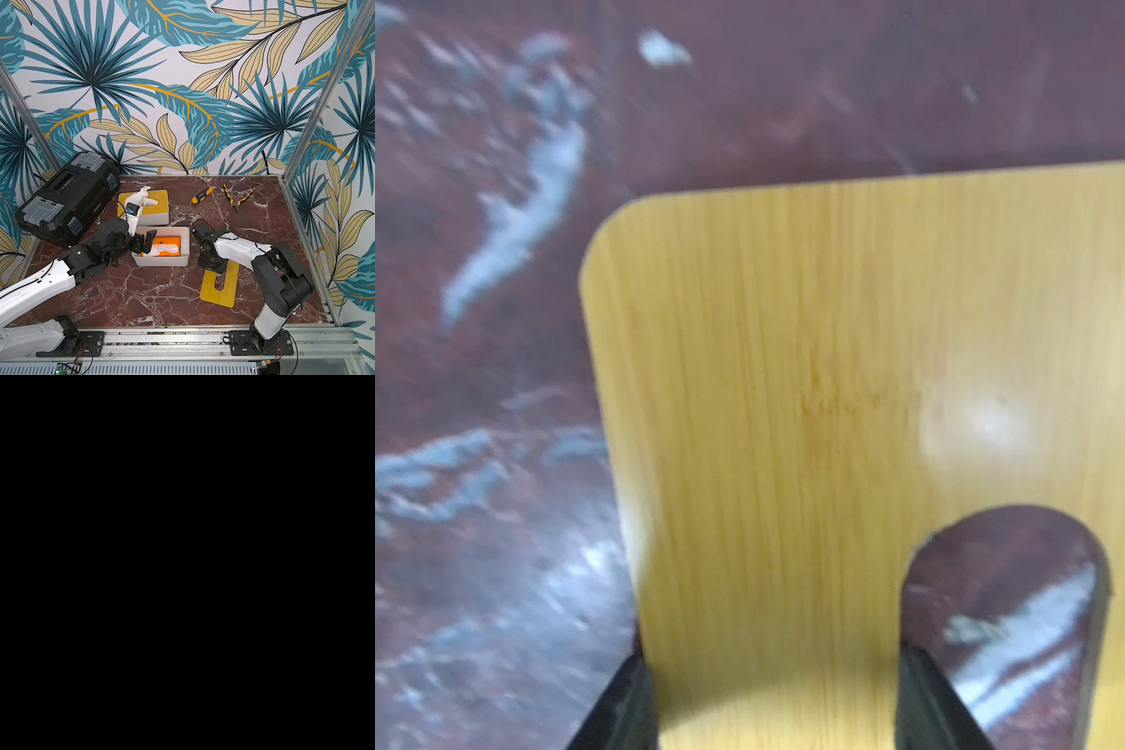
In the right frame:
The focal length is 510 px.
**So how far away from us is the bamboo lid @ (1009, 332) in this picture (centimetres)? Tell me briefly.**
Maybe 7.5 centimetres.

**Estimate the camera's range to pixel (654, 492). [centimetres] Answer in a sentence.**
Its depth is about 8.5 centimetres.

**Calculate the distance from the bamboo lid @ (1009, 332) to pixel (640, 368). [centimetres] Tell me briefly.**
About 5.6 centimetres.

**Which lies at the greater depth: pixel (840, 47) or pixel (948, 604)? Answer in a sentence.**
Pixel (948, 604) is the more distant one.

**I need the actual distance from pixel (1094, 484) to pixel (948, 604), not the on-screen one. [centimetres] Answer in a sentence.**
That's roughly 3.2 centimetres.

**For this image, is pixel (988, 464) less than 5.3 centimetres away from the camera?**
No.

**Where along the depth axis is pixel (640, 368), counting from the camera (centimetres)? Tell me briefly.**
Close to 7.9 centimetres.

**How far is pixel (1106, 332) from me, looking through this camera (centimetres)? Tell me briefly.**
Approximately 7.4 centimetres.

